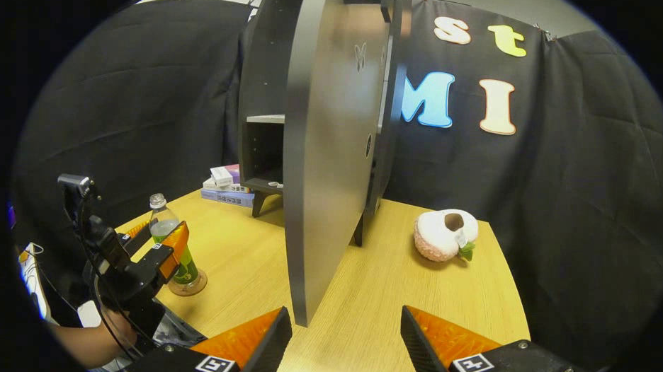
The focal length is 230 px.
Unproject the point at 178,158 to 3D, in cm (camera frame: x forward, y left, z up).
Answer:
(93.9, 76.6, 17.7)

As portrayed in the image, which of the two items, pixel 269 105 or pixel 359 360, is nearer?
pixel 359 360

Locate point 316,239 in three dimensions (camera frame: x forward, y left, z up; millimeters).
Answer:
(200, 14, -55)

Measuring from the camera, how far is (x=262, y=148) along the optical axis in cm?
62.2

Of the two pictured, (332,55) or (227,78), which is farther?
(227,78)

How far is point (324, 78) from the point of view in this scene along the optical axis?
141mm

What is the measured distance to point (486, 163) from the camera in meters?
0.774

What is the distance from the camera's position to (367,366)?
0.770ft

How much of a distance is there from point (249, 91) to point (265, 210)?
40.8cm

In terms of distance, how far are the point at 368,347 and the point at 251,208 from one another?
0.576 m

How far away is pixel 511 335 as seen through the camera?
239 millimetres

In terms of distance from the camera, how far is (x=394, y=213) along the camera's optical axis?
74.2 centimetres

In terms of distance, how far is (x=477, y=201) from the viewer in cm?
82.3

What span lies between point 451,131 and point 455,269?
623 mm

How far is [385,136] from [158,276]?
49.4 cm

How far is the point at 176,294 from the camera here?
0.329m

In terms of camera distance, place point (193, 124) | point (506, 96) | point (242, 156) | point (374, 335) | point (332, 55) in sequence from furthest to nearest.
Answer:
point (193, 124), point (506, 96), point (242, 156), point (374, 335), point (332, 55)

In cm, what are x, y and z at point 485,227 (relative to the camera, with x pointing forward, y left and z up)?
(67.7, -56.3, -15.8)

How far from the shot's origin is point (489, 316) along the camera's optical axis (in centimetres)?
30.6

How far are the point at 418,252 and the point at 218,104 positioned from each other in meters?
1.214

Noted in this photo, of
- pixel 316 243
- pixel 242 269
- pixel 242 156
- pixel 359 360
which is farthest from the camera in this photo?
pixel 242 156

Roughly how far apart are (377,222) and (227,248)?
44.6 cm

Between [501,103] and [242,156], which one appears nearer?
[242,156]
